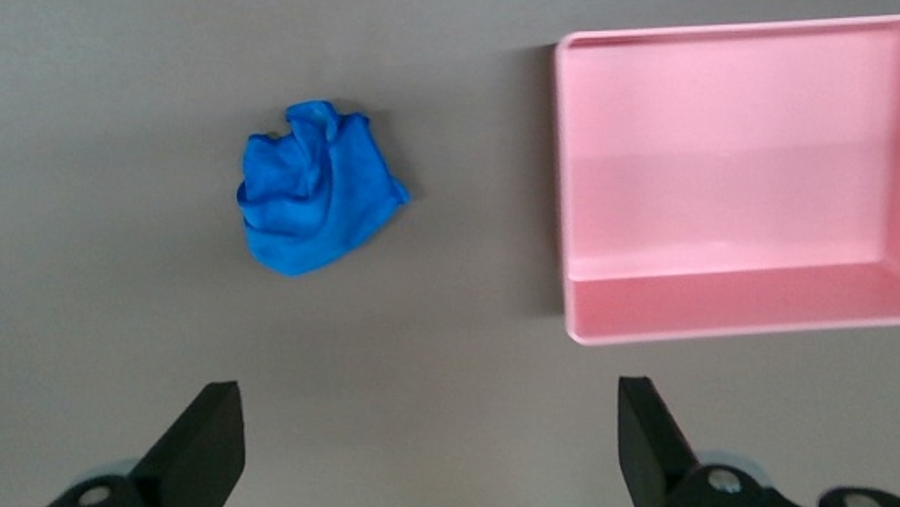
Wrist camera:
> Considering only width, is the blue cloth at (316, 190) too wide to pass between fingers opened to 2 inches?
Yes
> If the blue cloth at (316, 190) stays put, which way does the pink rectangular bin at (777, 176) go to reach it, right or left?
Left
